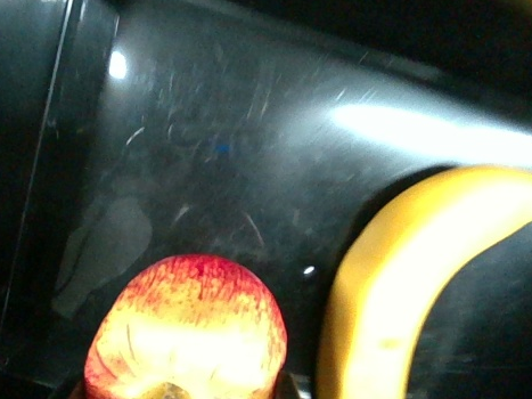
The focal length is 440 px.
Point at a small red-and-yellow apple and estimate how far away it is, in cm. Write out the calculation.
Position in the image: (180, 361)
Endpoints: (91, 345), (274, 388)
Size in the image = √((274 − 91)² + (388 − 345)²) = 188 px
Actual size ≈ 6.0 cm
Depth = focal length × actual size / size in the image = 440 × 6.0 / 188 = 14.0 cm
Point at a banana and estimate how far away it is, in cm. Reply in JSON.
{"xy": [397, 304], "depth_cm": 18.8}
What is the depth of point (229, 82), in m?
0.208
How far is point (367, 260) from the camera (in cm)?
19.7
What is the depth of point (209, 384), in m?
0.132
